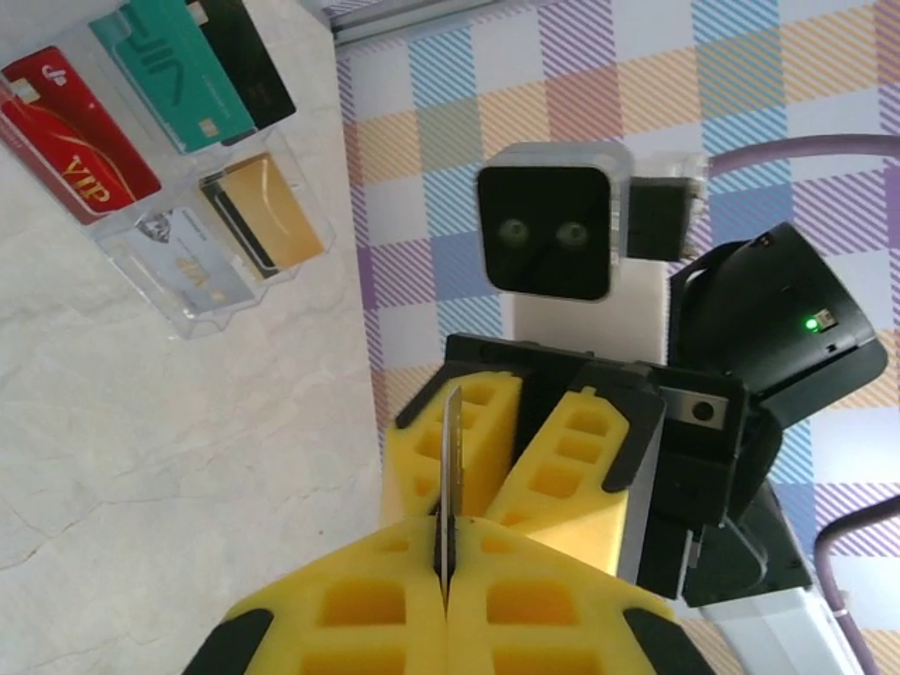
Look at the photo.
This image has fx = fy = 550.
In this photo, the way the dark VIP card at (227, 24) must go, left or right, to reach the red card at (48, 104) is left.
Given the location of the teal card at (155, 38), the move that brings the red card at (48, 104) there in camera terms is 0.047 m right, 0.046 m up and 0.019 m forward.
